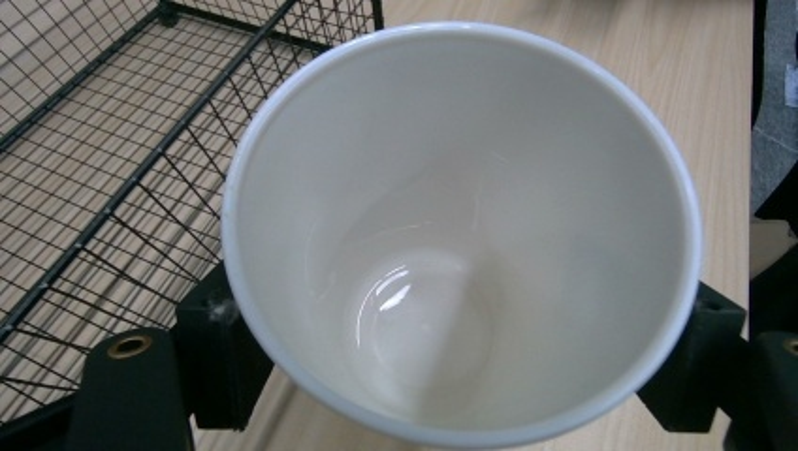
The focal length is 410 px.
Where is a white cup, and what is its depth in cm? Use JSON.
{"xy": [462, 233], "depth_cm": 12.3}
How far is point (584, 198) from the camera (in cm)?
7.4
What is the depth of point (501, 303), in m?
0.121
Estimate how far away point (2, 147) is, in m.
0.268
